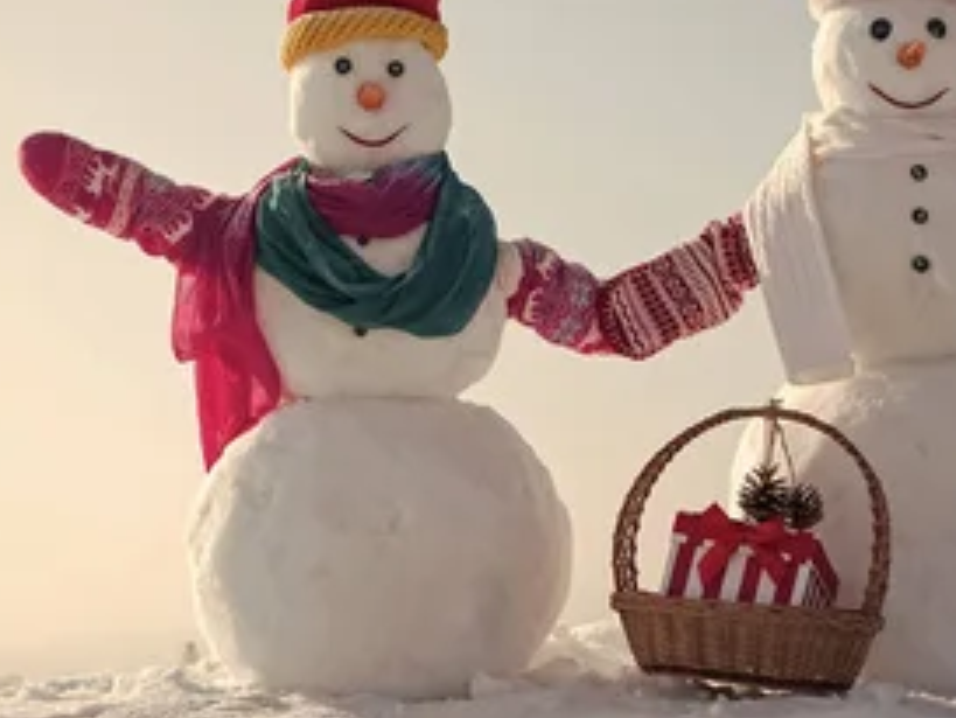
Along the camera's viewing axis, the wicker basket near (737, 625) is 3.6m out.
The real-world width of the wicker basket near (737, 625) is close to 0.4m.
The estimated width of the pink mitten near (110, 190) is 0.1m.
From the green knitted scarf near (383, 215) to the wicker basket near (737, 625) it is 0.7m.
